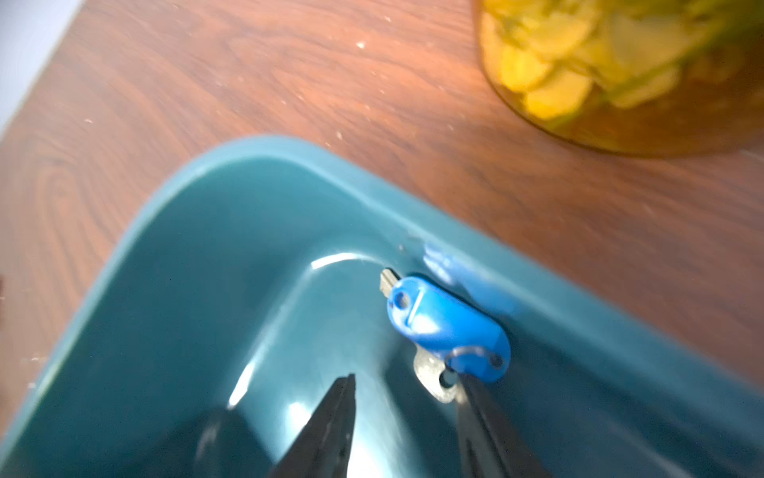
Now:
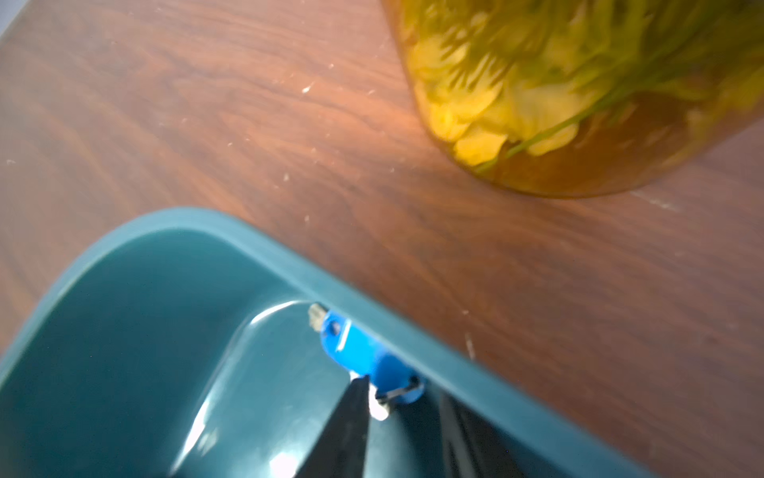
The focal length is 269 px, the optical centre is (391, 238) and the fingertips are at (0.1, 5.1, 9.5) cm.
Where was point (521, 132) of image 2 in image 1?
[614, 74]
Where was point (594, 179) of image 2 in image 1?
[695, 133]
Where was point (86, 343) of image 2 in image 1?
[161, 269]
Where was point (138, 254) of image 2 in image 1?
[223, 183]
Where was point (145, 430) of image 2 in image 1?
[208, 363]
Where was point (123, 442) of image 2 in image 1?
[190, 370]
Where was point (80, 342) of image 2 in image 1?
[156, 268]
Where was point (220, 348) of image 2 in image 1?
[273, 295]
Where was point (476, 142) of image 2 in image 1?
[551, 94]
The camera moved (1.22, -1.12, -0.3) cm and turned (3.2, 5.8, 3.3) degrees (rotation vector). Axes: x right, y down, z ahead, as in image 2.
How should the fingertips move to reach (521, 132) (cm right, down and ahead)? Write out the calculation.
Same point in image 1: (614, 74)
Lens distortion: small
Corrected for the turn = (614, 74) rotated by (-3.2, -5.8, -3.3) degrees = (557, 94)
Shift in y = 94 − 132 = -38 px
Pixels from centre = 94 − 238 = -144 px
Depth = (focal length × move down − pixels from centre × move ahead) ÷ shift = (269 × (-1.12) − (-144) × (-0.3)) ÷ (-38) = (-301.28 − 43.2) ÷ (-38) = -344.48 ÷ (-38) = 9.1 cm
Right of the camera ≈ 4.4 cm
Down from the camera ≈ -3.4 cm
From the fingertips = (right, down, depth) − fingertips = (4.4, -3.4, 9.1) − (0.1, 5.1, 9.5) = (4.3, -8.5, -0.4) cm
Would closing now pinch that exact spot? no
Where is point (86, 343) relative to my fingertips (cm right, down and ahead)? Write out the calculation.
Same point in image 1: (161, 269)
Lens distortion: small, but non-square pixels can throw off triangulation
Depth by eye ≈ 7.8 cm
Right of the camera ≈ -8.9 cm
Down from the camera ≈ 2.9 cm
From the fingertips = (right, down, depth) − fingertips = (-8.9, 2.9, 7.8) − (0.1, 5.1, 9.5) = (-9.0, -2.2, -1.7) cm
Would closing now pinch that exact spot? no
